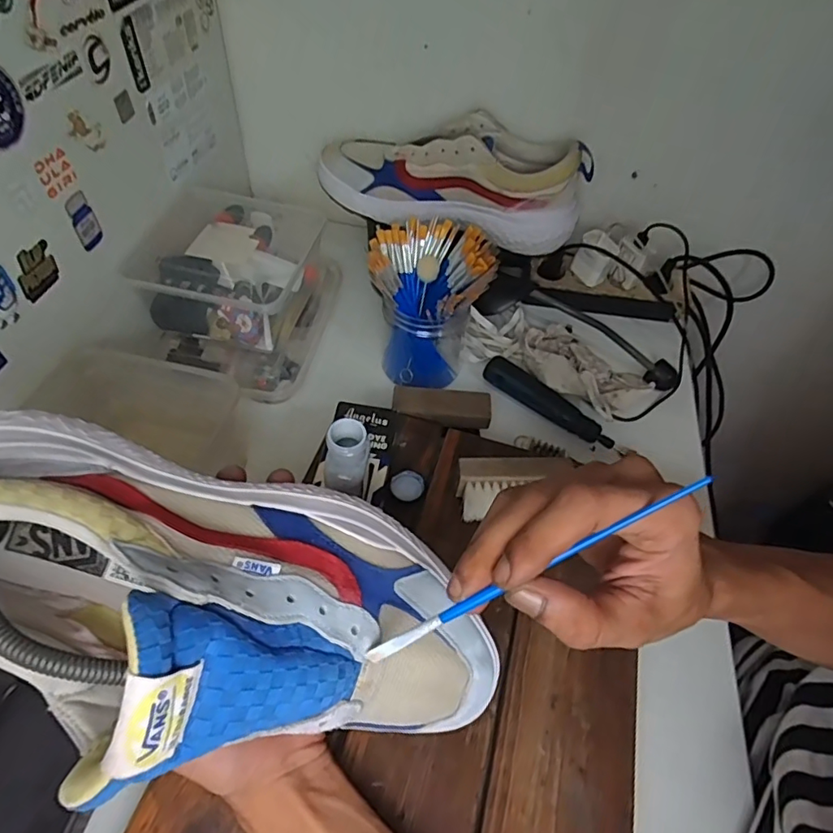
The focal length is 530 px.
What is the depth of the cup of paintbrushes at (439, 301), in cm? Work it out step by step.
Edges: (433, 219), (433, 388)
Actual size across the line of sight ~ 17.1 cm
Size in pixels = 388 - 219 = 169 px
Distance = focal length * actual size / size in pixels = 530 * 17.1 / 169 = 53.6 cm
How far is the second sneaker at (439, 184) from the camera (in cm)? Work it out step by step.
Edges: (321, 151), (579, 208)
Actual size across the line of sight ~ 29.5 cm
Size in pixels = sqrt((579 - 321)**2 + (208 - 151)**2) = 264 px
Distance = focal length * actual size / size in pixels = 530 * 29.5 / 264 = 59.2 cm
